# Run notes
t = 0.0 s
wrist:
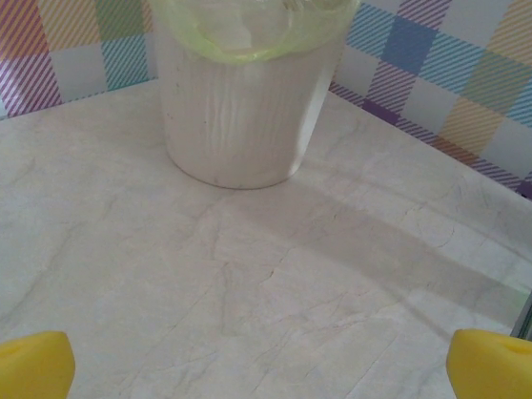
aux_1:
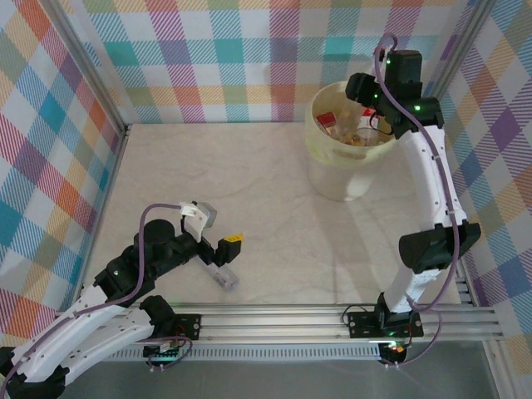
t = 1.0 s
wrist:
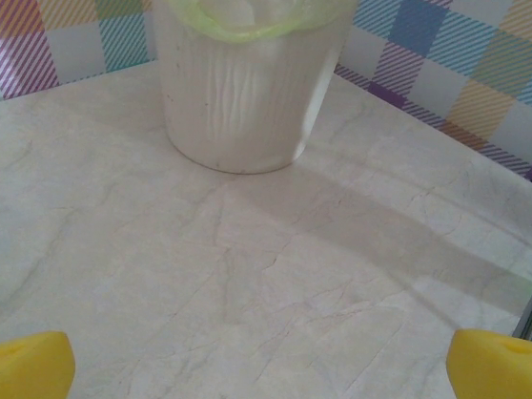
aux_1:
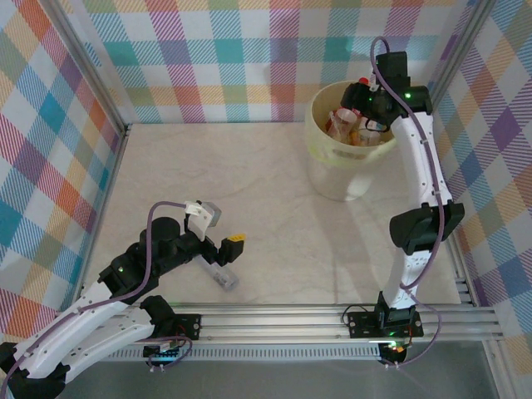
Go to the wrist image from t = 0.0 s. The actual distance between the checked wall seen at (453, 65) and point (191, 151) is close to 52.2 cm.
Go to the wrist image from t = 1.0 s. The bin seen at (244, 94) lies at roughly 41.7 cm from the camera.
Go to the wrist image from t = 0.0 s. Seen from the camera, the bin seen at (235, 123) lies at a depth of 44.4 cm.
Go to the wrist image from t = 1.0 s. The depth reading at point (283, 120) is 46.3 cm.
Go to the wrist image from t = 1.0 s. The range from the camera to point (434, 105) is 75.3 cm.
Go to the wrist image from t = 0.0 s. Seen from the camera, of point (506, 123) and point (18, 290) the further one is point (506, 123).
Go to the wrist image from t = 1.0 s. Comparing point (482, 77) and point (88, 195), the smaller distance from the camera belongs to point (88, 195).
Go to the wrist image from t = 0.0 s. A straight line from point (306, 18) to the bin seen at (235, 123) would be 13.8 cm long.
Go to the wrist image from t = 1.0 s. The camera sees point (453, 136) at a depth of 75.4 cm.
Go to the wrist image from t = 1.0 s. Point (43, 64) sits 58.7 cm from the camera.
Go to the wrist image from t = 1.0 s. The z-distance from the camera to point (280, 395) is 32.1 cm.
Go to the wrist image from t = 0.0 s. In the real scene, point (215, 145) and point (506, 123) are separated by 54.1 cm, point to point.
